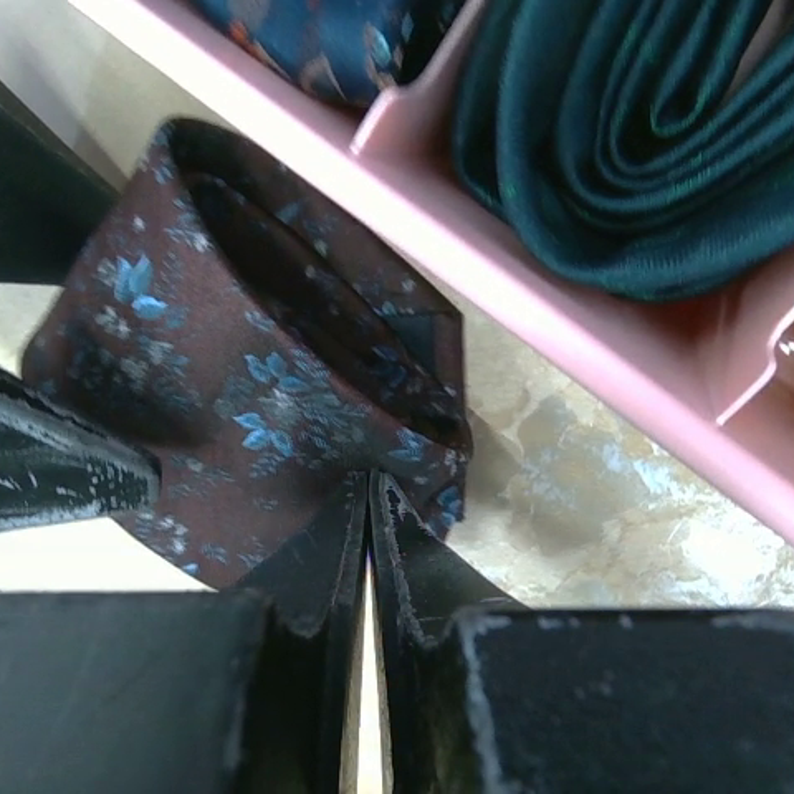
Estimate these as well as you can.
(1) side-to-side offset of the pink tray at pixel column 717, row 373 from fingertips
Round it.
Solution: Right 5 centimetres
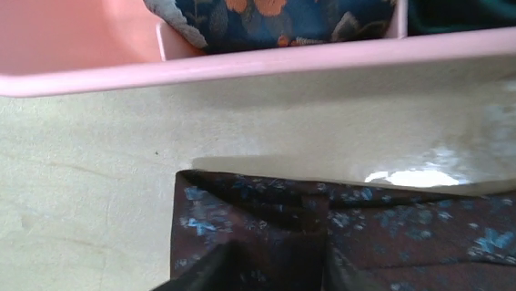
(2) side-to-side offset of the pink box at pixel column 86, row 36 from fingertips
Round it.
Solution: Left 8 centimetres
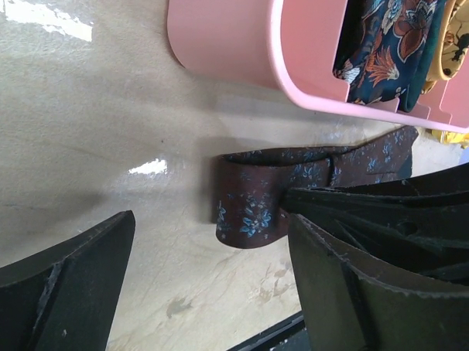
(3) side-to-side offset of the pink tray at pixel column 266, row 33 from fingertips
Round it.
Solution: Right 2 centimetres
